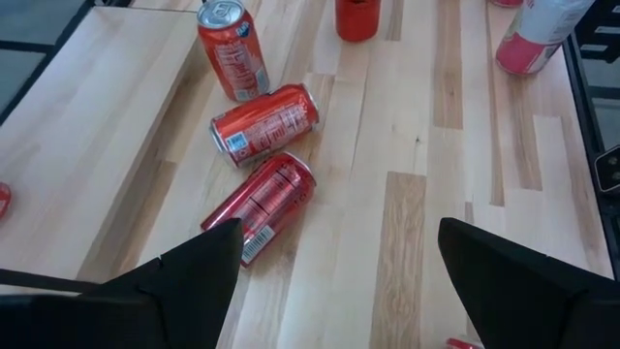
**How far left/right must the TCP travel to sit in line with the red canned beverage seen at x=253, y=130? Reply in plain English.**
76 mm left to line up with the red canned beverage seen at x=253, y=130.

**how far ahead of the gripper tips is the red canned beverage seen at x=253, y=130 along its axis
Tell me briefly.**
Looks like 243 mm.

**Please tell me how far I should go up or down in the tool frame to center on the red can seen at x=350, y=19. Tell me briefly.**
Should be 115 mm up.

**What's the left-right separation from the fingertips to the red can seen at x=350, y=19? Tell me briefly.**
It's 42 mm right.

